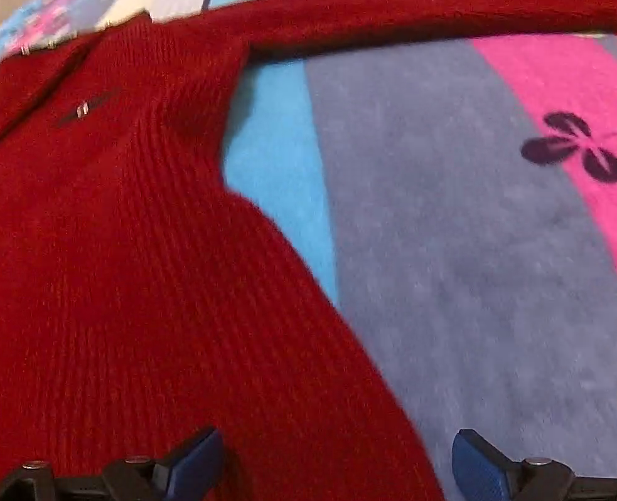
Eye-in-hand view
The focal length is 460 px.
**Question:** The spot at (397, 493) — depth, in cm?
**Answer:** Around 12.3 cm

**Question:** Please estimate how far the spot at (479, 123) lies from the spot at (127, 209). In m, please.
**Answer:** Around 0.205 m

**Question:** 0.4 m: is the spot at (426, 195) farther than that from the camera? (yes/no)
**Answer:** No

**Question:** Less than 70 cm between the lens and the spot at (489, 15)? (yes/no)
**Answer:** Yes

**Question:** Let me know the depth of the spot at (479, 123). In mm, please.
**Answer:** Around 256 mm

